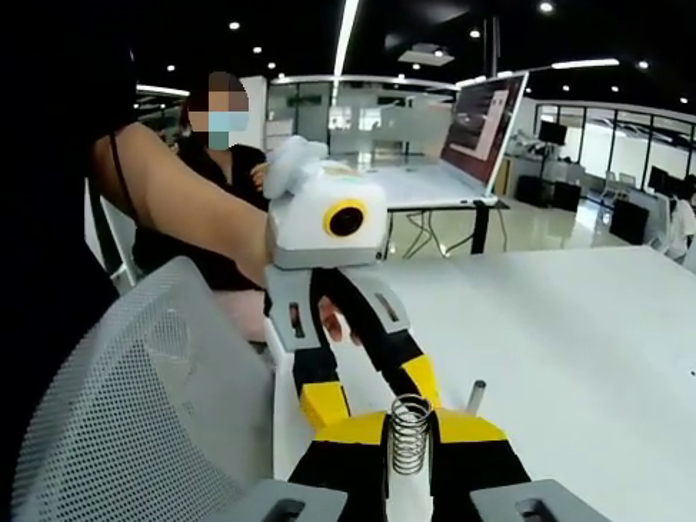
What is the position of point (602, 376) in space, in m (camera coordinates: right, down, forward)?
(0.325, 0.150, 0.268)

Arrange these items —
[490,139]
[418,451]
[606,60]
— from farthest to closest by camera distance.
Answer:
[606,60]
[490,139]
[418,451]

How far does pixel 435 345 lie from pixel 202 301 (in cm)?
28.4

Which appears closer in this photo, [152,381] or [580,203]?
[152,381]

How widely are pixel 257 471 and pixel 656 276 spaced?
0.992 metres

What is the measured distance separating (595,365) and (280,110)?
6021mm

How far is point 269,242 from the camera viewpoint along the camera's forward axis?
0.697ft

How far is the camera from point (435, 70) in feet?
16.132

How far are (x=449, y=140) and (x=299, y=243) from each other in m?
0.677

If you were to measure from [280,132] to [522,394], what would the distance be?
225.28 inches

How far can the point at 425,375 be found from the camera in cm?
15.8

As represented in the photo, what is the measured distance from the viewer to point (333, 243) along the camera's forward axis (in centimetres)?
19.5

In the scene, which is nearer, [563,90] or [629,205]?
[629,205]

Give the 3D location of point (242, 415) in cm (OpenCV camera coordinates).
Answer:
(-10.8, 14.4, 25.3)

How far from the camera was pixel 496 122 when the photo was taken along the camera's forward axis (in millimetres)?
468

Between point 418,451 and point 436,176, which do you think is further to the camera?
point 436,176

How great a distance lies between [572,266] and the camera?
22.54 inches

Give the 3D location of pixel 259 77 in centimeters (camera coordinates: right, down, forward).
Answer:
(-183.4, -347.3, 487.7)

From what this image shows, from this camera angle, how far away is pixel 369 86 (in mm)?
5114

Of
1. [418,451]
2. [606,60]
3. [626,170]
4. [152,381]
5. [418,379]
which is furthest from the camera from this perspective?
[626,170]

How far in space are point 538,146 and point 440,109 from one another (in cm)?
192.7

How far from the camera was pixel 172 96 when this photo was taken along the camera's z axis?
459.6cm

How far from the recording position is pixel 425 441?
103 mm
